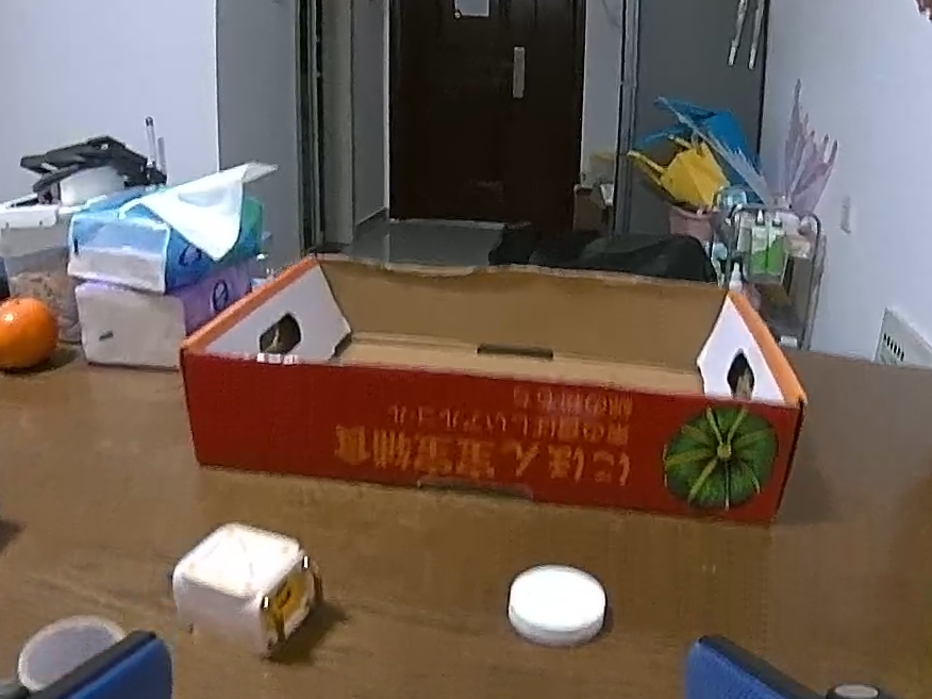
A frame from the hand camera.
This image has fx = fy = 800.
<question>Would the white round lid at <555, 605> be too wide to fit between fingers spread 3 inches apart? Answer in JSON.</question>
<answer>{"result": false}</answer>
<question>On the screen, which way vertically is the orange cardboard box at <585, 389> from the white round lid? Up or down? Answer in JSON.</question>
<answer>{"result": "up"}</answer>
